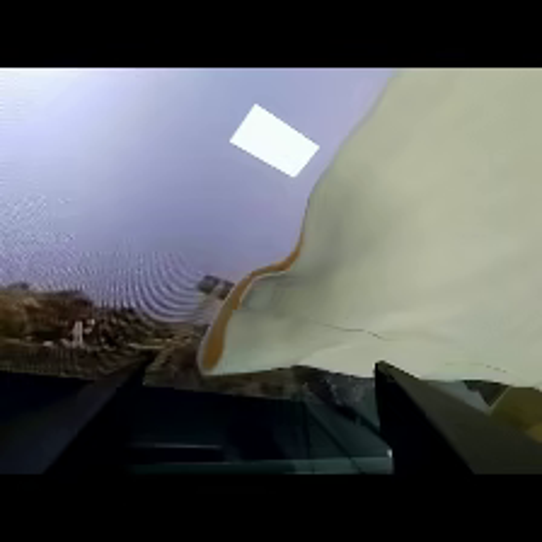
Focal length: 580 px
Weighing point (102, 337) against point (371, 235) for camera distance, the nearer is point (102, 337).
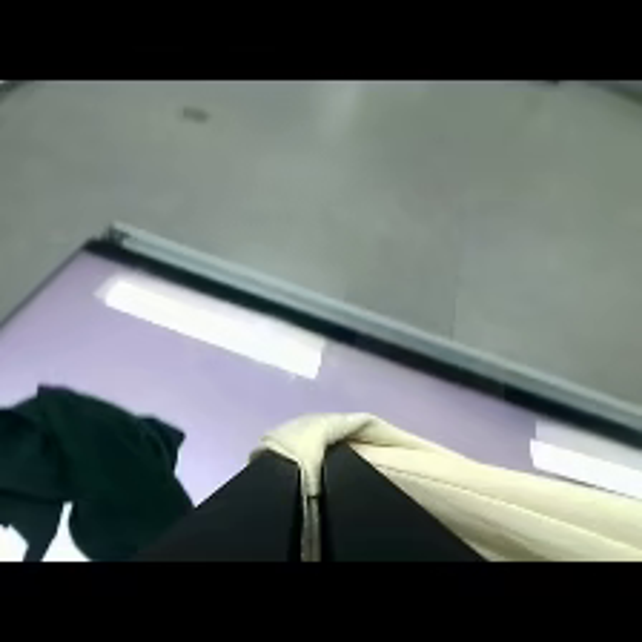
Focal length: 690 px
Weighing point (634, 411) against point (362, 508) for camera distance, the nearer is point (362, 508).
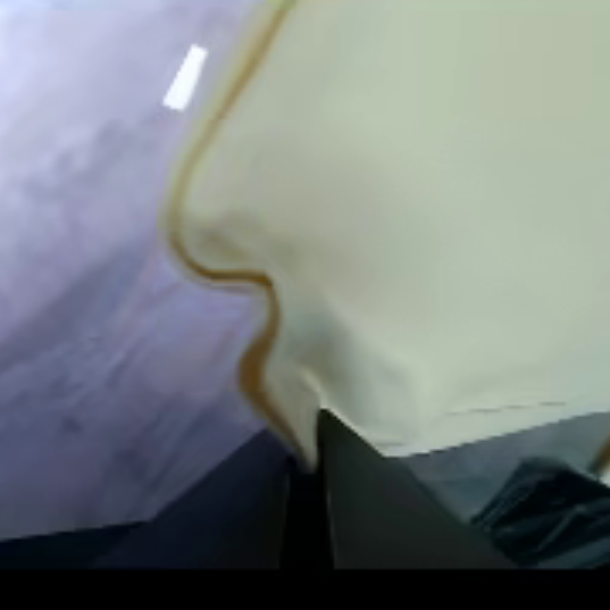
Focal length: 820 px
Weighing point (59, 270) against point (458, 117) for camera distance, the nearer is point (59, 270).
